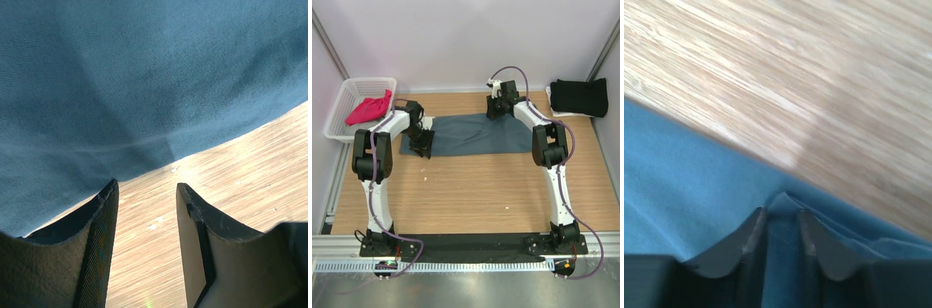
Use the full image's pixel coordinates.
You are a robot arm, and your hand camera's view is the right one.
Work out how far left or right the slate blue-grey t-shirt near (x=634, y=196) is from the claw. In cm, please. Number only. Use signs: + is right.

-8.4

What's the along-axis gap between the gripper tips and the slate blue-grey t-shirt near (x=634, y=196), in cm? Number only.

1.8

